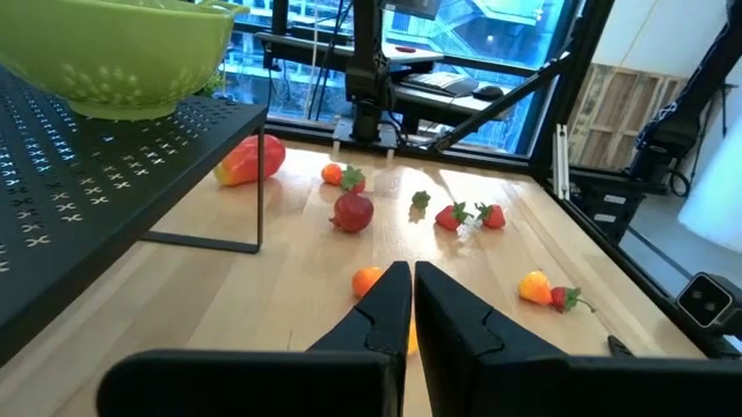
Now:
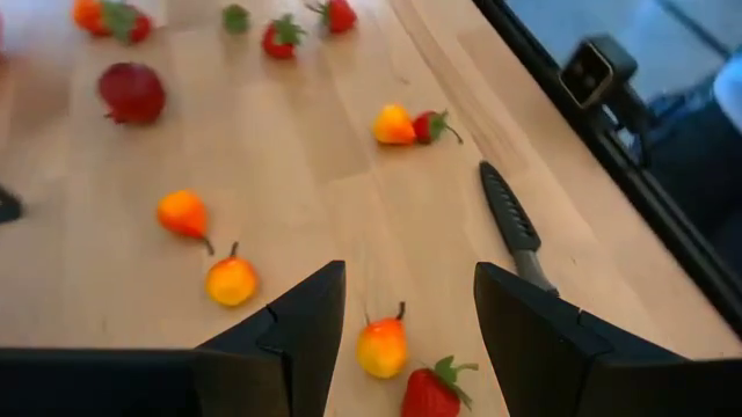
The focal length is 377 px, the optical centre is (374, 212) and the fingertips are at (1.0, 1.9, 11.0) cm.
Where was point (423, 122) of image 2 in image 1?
[560, 291]
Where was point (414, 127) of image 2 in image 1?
[551, 294]
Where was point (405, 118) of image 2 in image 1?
[545, 283]
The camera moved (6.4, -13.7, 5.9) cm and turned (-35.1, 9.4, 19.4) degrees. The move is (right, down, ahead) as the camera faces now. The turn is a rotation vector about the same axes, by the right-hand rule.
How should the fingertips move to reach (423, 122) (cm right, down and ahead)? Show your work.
Match in image 1: (560, 291)
Lens distortion: small
With the camera's turn undone = (560, 291) rotated by (35.1, -9.4, -19.4) degrees = (479, -5)
Shift in y = -5 - 122 = -127 px
Pixels from centre = -5 - 212 = -217 px
Depth = (focal length * move down - pixels from centre * move ahead) / shift = (377 * (-13.7) - (-217) * 5.9) / (-127) = (-5164.9 - (-1280.3)) / (-127) = -3884.6 / (-127) = 30.6 cm
Right of the camera = (x - centre x) * depth / focal length = (423 - 374) * 30.6 / 377 = 4.0 cm
Down from the camera = (y - centre y) * depth / focal length = (122 - 212) * 30.6 / 377 = -7.3 cm
Offset = (right, down, depth) - fingertips = (4.0, -7.3, 30.6) - (1.0, 1.9, 11.0) = (3.0, -9.2, 19.6) cm
Between the fingers? no
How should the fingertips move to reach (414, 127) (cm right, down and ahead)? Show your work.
Match in image 1: (551, 294)
Lens distortion: small
With the camera's turn undone = (551, 294) rotated by (35.1, -9.4, -19.4) degrees = (470, 1)
Shift in y = 1 - 127 = -126 px
Pixels from centre = 1 - 212 = -211 px
Depth = (focal length * move down - pixels from centre * move ahead) / shift = (377 * (-13.7) - (-211) * 5.9) / (-126) = (-5164.9 - (-1244.9)) / (-126) = -3920 / (-126) = 31.1 cm
Right of the camera = (x - centre x) * depth / focal length = (414 - 374) * 31.1 / 377 = 3.3 cm
Down from the camera = (y - centre y) * depth / focal length = (127 - 212) * 31.1 / 377 = -7.0 cm
Offset = (right, down, depth) - fingertips = (3.3, -7.0, 31.1) - (1.0, 1.9, 11.0) = (2.3, -8.9, 20.1) cm
Between the fingers? no
